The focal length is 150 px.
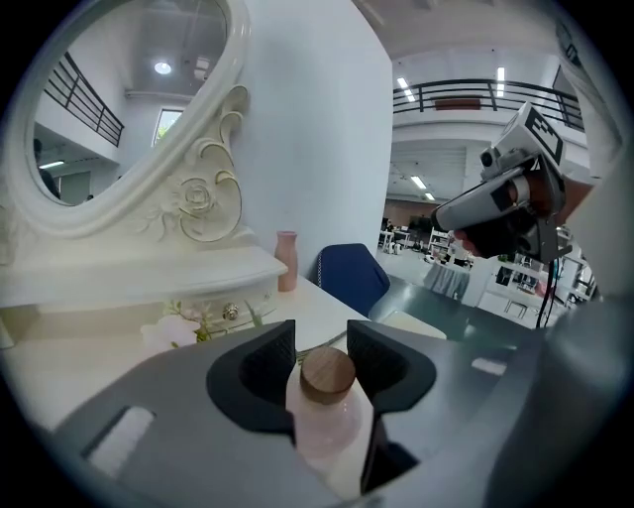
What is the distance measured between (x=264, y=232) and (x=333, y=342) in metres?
0.28

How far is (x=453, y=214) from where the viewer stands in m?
0.11

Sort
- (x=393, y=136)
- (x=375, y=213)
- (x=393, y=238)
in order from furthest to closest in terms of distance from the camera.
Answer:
(x=393, y=238) → (x=393, y=136) → (x=375, y=213)

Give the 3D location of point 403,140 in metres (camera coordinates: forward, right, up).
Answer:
(2.018, 1.452, 1.919)

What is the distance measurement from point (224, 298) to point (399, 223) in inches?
221.55

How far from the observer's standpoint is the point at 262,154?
29.6cm

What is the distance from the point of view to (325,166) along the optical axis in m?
0.43

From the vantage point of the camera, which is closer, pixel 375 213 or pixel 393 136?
pixel 375 213

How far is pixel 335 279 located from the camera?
0.49 m

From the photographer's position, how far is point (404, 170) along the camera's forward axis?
3.44m

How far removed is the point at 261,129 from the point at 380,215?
0.68 meters

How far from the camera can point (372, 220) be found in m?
0.71

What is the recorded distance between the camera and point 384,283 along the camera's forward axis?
0.67 metres

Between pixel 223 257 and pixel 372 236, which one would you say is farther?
pixel 372 236

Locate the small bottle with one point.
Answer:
[327, 418]

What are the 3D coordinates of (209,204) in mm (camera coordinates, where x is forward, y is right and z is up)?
(219, -190, 81)

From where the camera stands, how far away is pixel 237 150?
0.26 m

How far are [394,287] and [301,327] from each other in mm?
2339
